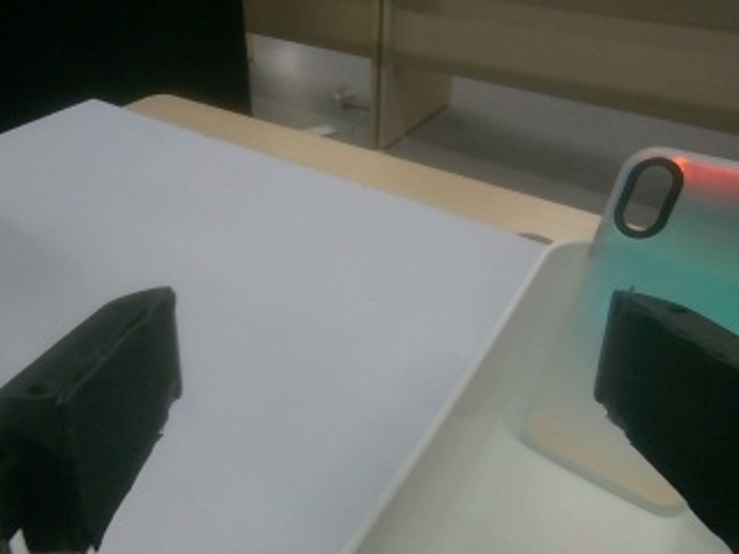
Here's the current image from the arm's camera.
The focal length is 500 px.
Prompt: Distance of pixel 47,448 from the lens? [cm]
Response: Approximately 5.8 cm.

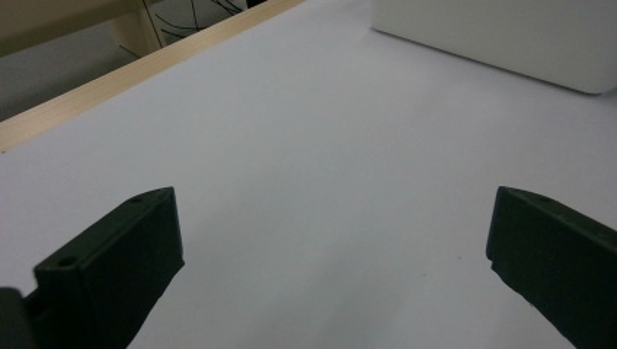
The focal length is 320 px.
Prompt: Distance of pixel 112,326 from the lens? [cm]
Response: Approximately 6.2 cm.

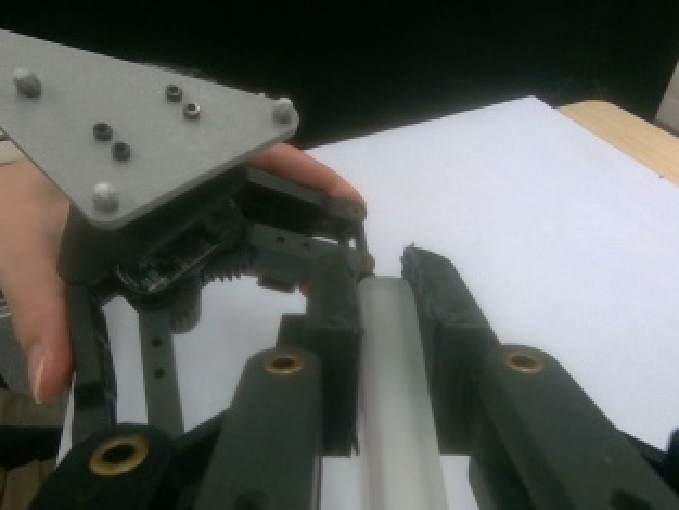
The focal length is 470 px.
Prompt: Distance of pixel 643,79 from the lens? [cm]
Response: Approximately 122.8 cm.

